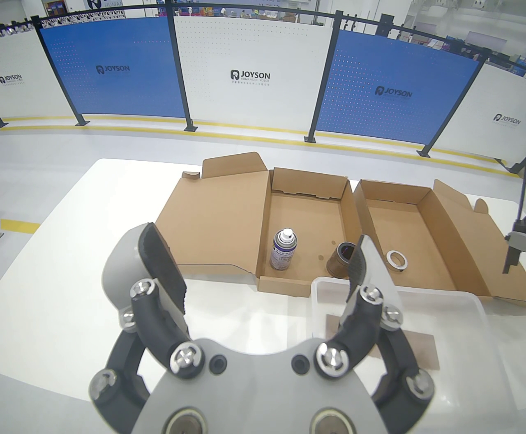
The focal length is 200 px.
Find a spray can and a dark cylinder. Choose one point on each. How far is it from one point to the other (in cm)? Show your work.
Spray can: at (283, 250), depth ≈ 35.9 cm
Dark cylinder: at (340, 265), depth ≈ 39.0 cm
Offset in the image plane ≈ 12.1 cm
Depth offset = 39.0 − 35.9 = 3.1 cm
Distance = √(offset in the image plane² + depth offset²) = √(12.1² + 3.1²) = 12.5 cm
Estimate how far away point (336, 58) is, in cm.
178.2
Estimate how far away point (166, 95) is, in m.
2.160
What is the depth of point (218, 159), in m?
0.543
